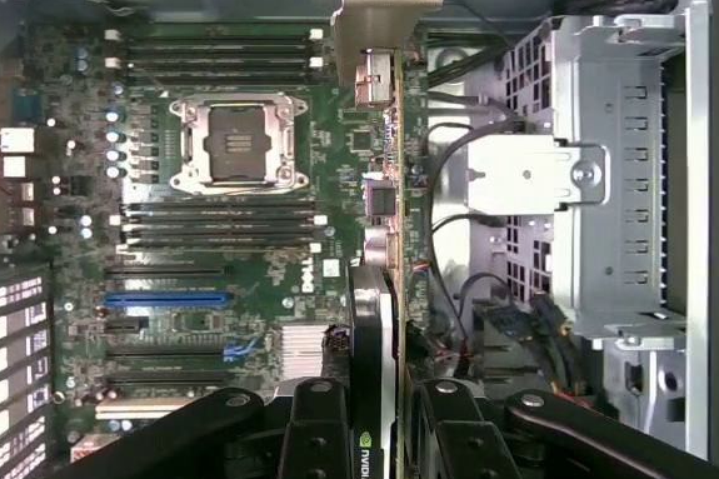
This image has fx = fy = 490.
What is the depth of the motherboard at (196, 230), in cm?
36.4
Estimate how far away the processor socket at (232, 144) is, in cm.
36.6
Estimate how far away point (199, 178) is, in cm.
36.7
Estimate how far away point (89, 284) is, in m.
0.370
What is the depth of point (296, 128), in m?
0.373
